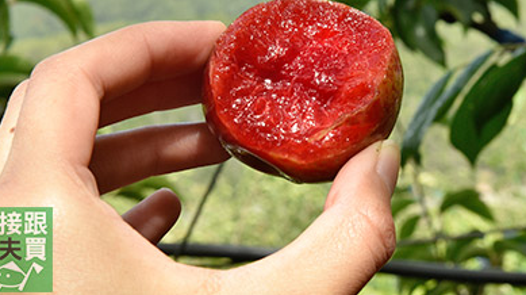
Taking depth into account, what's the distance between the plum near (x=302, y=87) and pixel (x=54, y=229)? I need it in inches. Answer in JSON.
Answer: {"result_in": 3.9}
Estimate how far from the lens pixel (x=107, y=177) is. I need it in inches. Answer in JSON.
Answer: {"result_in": 12.1}
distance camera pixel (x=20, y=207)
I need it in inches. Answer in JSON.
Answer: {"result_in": 9.2}
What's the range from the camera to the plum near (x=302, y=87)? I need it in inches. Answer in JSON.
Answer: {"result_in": 12.2}
